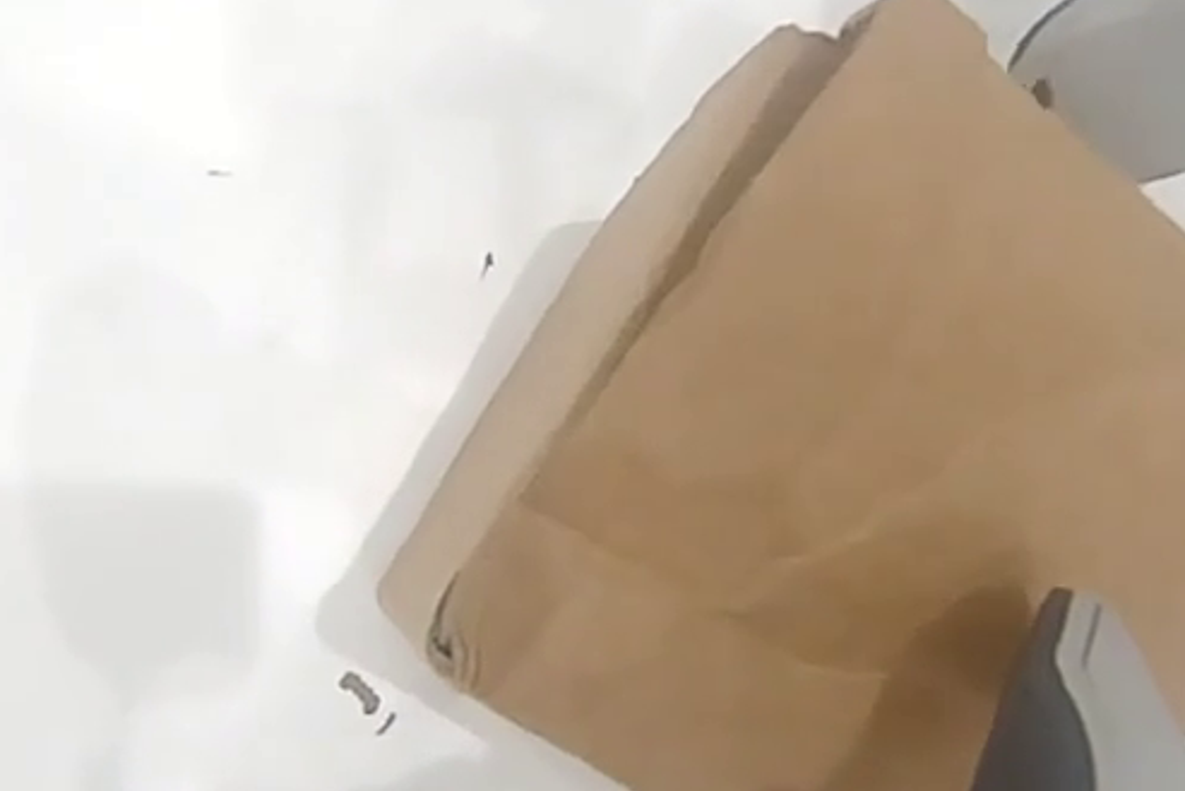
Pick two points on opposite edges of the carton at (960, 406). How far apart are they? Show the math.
Real size ≈ 8.4 cm
Endpoints: (616, 780), (1150, 200)
Apparent size = √((1150 - 616)² + (780 - 200)²) = 788 px
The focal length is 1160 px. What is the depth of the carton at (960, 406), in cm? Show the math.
Depth = focal length · real size / apparent size = 1160 · 8.4 / 788 = 12.4 cm
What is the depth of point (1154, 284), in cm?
11.6
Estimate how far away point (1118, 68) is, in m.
0.114
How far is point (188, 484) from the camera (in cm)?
19.4
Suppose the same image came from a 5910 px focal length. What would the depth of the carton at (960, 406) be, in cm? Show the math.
Depth = focal length · real size / apparent size = 5910 · 8.4 / 788 = 63.0 cm
